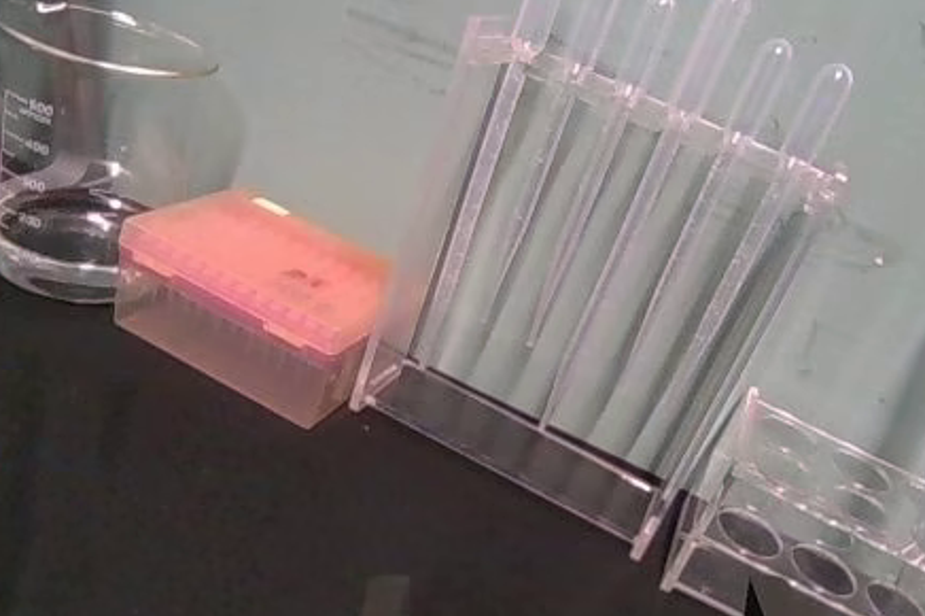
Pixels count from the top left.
- In this image, is the pink tip box narrower than 6 cm?
- Nope.
- distance camera the pink tip box
- 36.0 cm.
